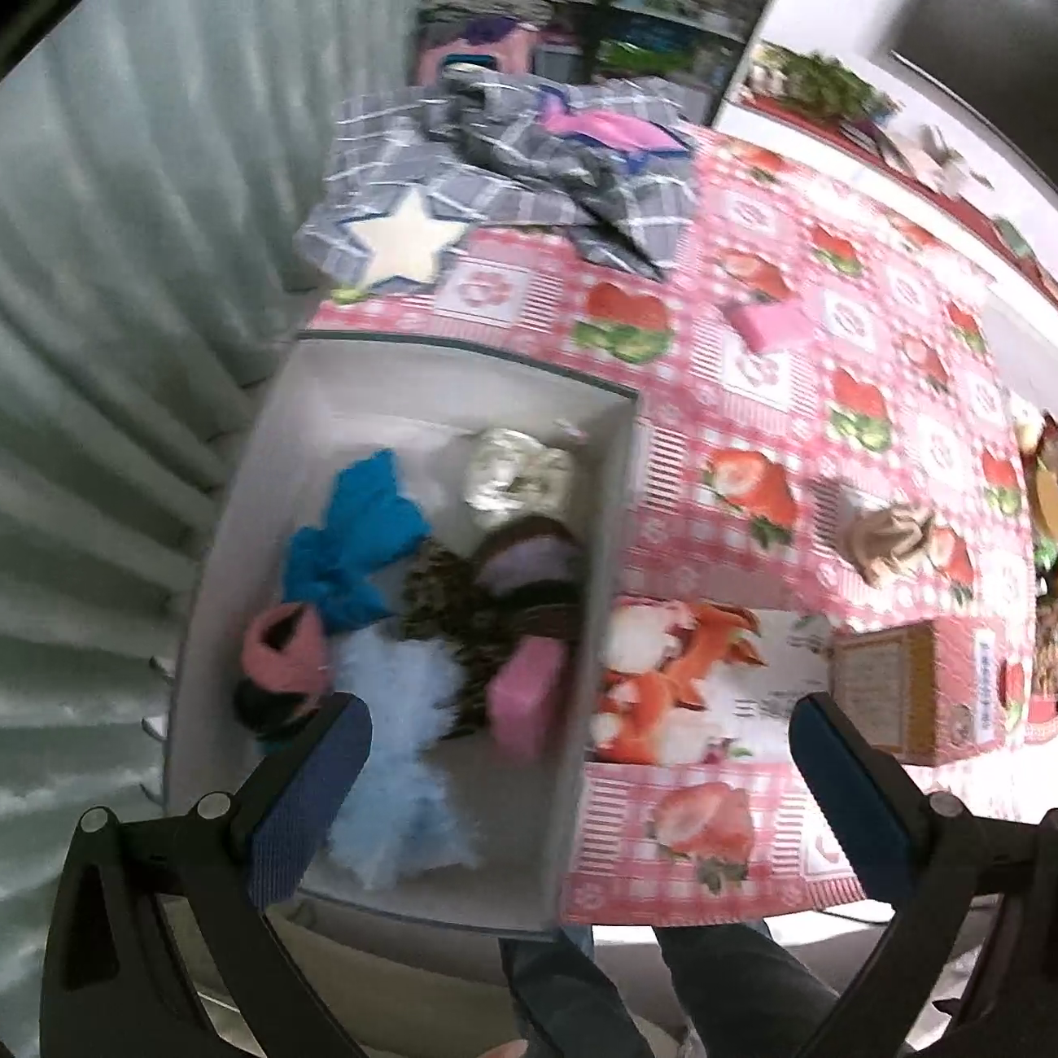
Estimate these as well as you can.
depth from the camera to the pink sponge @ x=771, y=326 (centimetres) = 39.1
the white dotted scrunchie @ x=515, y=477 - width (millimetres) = 63
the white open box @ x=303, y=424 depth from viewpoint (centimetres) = 28.0
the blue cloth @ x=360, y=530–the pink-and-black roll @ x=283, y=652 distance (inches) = 3.5
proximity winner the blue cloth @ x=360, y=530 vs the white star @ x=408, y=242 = blue cloth
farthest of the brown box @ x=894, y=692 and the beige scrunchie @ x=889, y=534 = beige scrunchie
